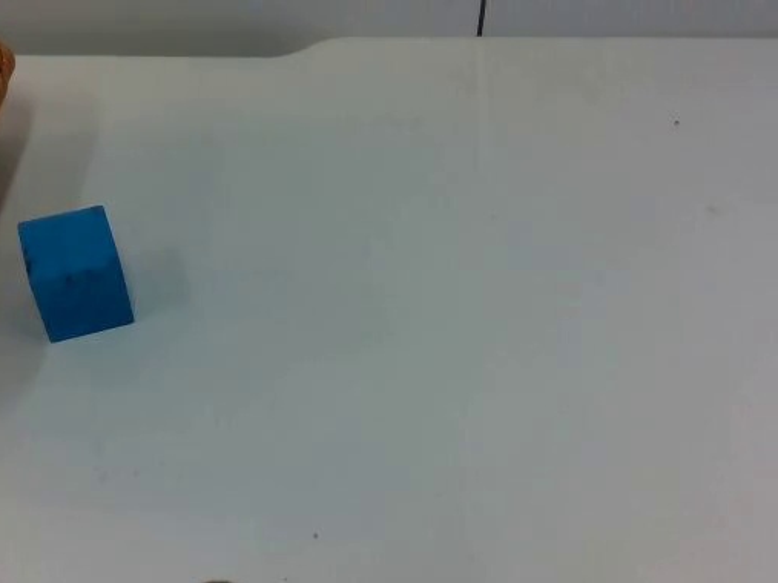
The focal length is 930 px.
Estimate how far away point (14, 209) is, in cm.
60.7
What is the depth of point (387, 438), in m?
0.480
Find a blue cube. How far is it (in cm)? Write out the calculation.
Location: (75, 275)
Opposite edges: (60, 214), (90, 333)
Apparent span = √((90 − 60)² + (333 − 214)²) = 123 px
True span ≈ 6.8 cm
Distance from the camera = focal length × true span / apparent span = 930 × 6.8 / 123 = 51.4 cm
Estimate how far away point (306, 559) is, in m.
0.436
